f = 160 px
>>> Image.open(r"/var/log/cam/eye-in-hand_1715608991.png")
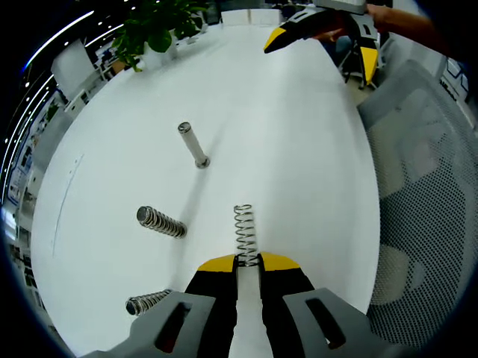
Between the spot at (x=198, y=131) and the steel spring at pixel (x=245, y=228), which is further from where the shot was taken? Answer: The spot at (x=198, y=131) is further away.
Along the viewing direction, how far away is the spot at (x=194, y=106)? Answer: The camera is 23.3 centimeters from the spot at (x=194, y=106).
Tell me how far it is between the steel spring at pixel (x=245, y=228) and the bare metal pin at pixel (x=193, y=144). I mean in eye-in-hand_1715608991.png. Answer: Somewhere around 9.3 centimeters.
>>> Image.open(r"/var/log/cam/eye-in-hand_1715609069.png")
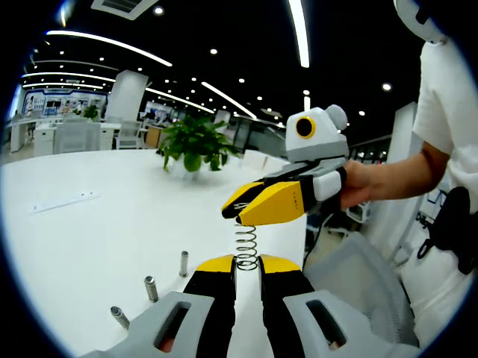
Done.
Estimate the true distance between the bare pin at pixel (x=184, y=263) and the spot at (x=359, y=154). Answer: That's roughly 567.8 centimeters.
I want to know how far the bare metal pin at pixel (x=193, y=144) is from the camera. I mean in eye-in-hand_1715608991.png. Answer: Around 14.5 centimeters.
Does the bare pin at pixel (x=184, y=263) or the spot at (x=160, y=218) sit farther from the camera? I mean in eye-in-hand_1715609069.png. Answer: The spot at (x=160, y=218) is the farther one.
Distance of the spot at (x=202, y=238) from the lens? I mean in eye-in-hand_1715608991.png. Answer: 14.0 centimeters.
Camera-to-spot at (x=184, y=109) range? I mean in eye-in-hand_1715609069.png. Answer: 566.3 centimeters, roughly.
